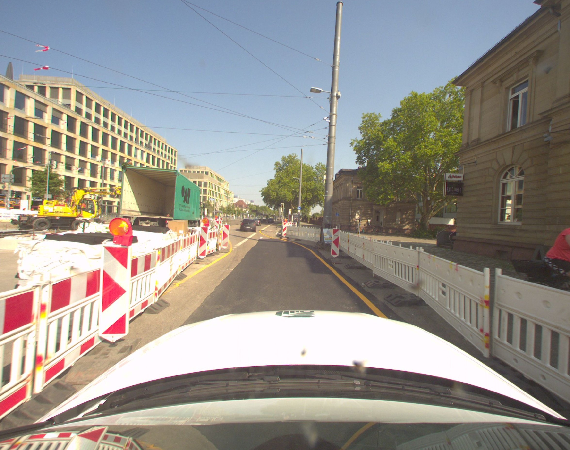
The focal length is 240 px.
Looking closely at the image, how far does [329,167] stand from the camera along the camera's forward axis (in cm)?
1282

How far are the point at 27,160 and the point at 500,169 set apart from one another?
58367 mm

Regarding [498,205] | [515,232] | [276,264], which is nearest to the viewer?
[276,264]

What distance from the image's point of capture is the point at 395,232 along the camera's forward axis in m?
40.3

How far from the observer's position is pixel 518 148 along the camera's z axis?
33.3ft

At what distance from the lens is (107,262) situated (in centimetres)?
276

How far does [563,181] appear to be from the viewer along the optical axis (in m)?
8.01

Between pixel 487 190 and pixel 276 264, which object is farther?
pixel 487 190

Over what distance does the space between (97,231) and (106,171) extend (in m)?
54.3

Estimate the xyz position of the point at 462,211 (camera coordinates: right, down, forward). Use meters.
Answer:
(10.39, -0.80, 13.48)

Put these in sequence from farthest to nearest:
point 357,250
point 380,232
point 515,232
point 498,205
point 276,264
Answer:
point 380,232 → point 498,205 → point 515,232 → point 357,250 → point 276,264

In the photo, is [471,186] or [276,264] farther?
[471,186]

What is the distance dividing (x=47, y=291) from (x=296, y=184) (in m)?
53.9

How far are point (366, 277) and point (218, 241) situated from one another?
7500 millimetres

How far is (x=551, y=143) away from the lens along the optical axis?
27.6 feet

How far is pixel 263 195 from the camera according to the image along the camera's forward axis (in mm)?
62184

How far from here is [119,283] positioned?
279cm

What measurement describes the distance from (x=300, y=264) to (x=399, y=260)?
11.3 ft

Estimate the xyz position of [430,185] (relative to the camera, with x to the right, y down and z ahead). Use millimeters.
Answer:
(23699, -6460, 37573)

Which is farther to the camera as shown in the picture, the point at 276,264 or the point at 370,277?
the point at 276,264

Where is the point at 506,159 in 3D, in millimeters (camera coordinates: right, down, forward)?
(10434, -3025, 10702)

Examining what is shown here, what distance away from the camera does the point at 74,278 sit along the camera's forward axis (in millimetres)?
5785

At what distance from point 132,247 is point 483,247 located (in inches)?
590
